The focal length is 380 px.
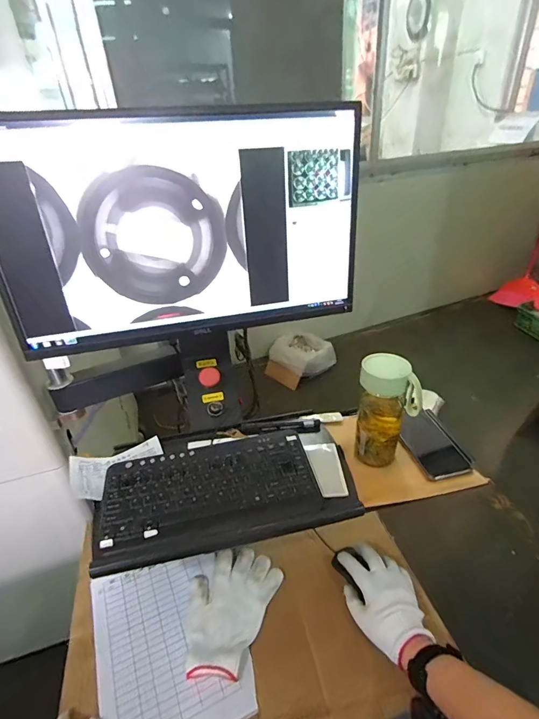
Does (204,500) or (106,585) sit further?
(106,585)

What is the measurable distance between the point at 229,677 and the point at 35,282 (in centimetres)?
61.9

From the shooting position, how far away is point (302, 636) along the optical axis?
1.922ft

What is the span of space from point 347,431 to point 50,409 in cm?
57.7

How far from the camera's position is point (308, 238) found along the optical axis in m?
0.63

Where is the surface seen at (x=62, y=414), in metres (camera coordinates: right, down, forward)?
(-0.418, 0.111, 0.777)

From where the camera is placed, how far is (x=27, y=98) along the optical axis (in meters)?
1.37

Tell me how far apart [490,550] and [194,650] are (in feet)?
4.25

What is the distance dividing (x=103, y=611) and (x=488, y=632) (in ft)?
4.61

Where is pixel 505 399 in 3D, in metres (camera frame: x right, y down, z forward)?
(1.267, 0.215, 2.065)

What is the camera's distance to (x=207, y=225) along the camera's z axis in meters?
0.58

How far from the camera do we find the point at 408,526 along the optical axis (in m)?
1.64

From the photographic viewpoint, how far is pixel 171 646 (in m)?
0.58

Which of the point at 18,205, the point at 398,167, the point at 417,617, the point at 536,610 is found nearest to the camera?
the point at 18,205

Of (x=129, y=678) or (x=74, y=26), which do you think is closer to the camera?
(x=129, y=678)

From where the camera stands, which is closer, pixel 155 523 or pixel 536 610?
pixel 155 523

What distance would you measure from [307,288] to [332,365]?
154.3 cm

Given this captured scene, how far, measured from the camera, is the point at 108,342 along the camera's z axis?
63.9 cm

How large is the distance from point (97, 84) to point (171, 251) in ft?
4.61

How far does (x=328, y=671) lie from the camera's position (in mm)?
547

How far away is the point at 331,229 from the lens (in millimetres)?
635

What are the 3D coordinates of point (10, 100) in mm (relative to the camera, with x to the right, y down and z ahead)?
(-897, -897, 1332)

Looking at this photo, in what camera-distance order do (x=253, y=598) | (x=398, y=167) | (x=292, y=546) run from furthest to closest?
(x=398, y=167)
(x=292, y=546)
(x=253, y=598)
